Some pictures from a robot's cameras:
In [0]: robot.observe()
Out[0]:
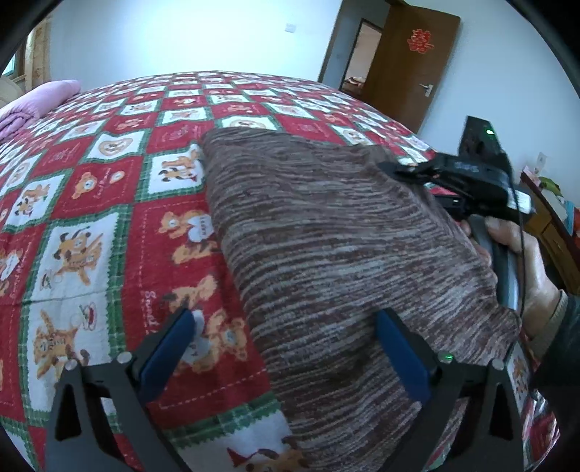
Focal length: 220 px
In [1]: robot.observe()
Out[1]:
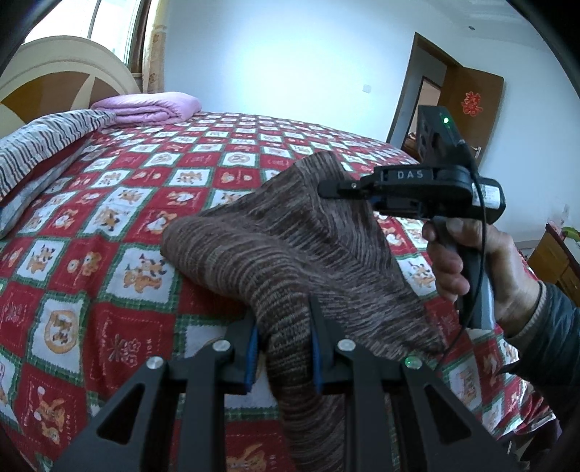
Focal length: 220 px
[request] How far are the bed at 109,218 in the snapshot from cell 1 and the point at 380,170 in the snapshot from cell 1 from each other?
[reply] Roughly 34.9 cm.
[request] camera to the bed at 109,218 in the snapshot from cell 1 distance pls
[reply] Roughly 25.1 cm.
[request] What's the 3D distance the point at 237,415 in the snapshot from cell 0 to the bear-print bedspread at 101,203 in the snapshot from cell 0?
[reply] Roughly 19.3 cm.
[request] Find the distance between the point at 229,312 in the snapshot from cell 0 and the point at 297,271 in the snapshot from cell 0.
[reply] Approximately 4.6 cm.
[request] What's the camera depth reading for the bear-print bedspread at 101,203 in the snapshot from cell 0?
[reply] The depth is 14.5 cm.
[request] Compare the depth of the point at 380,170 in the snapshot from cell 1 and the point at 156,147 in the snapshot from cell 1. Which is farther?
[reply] Farther: the point at 156,147 in the snapshot from cell 1
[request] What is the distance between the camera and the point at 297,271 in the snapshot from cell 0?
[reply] It's 10.4 cm away.
